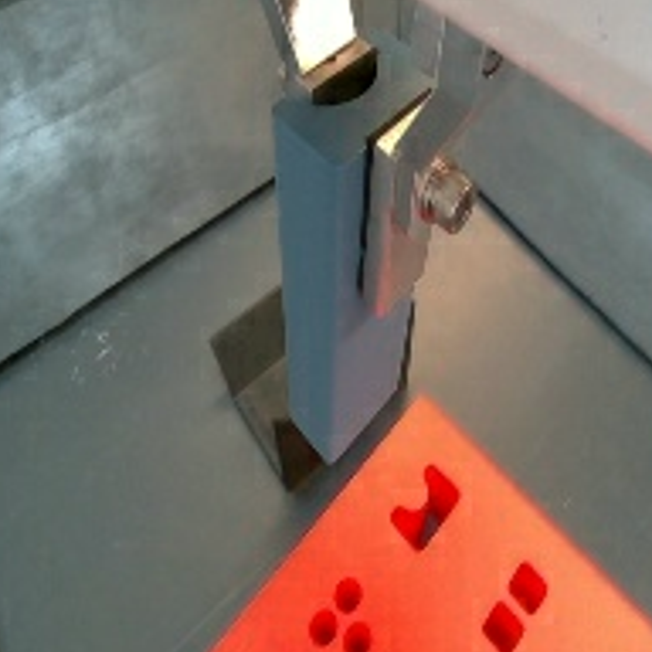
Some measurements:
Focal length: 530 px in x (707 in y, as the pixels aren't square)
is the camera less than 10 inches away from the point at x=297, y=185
Yes

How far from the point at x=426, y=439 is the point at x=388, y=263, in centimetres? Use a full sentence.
From the point at x=388, y=263 to the point at x=426, y=439 it is 23.0 centimetres.

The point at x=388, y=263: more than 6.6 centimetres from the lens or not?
Yes

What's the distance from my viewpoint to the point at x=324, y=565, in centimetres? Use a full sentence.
The point at x=324, y=565 is at a depth of 31.5 centimetres.

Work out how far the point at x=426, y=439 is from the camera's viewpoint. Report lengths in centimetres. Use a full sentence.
The distance from the camera to the point at x=426, y=439 is 35.4 centimetres.

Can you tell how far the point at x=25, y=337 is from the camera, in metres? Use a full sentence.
The estimated depth of the point at x=25, y=337 from the camera is 0.460 metres.

